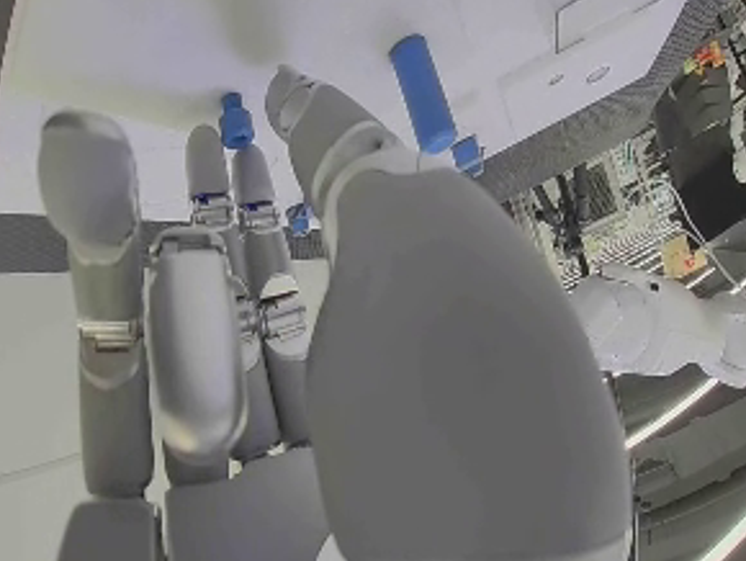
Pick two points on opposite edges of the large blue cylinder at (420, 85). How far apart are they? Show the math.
True span ~ 4.3 cm
Edge pixels: (405, 39), (442, 149)
Apparent span = sqrt((442 - 405)**2 + (149 - 39)**2) = 116 px
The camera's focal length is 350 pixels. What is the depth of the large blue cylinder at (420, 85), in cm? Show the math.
Depth = focal length * true span / apparent span = 350 * 4.3 / 116 = 13.0 cm
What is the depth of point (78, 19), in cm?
8.1
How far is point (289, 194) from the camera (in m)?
0.28
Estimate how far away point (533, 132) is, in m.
0.32
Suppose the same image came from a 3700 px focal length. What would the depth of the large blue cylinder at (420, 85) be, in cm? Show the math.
Depth = focal length * true span / apparent span = 3700 * 4.3 / 116 = 137.2 cm
